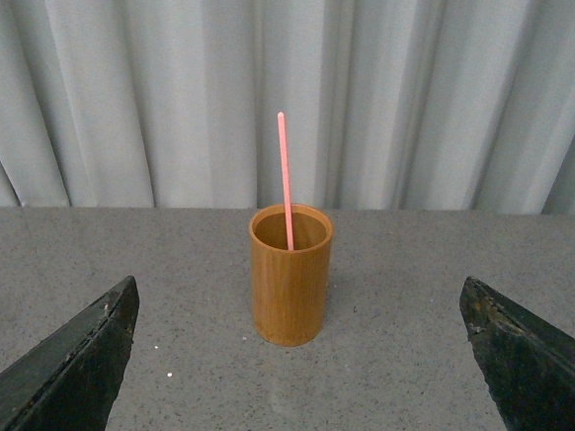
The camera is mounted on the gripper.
Increasing the gripper's distance from the holder at (290, 275) requires a lateral move to the left.
Vertical direction in the photo, the holder at (290, 275) to the chopstick at (285, 180): up.
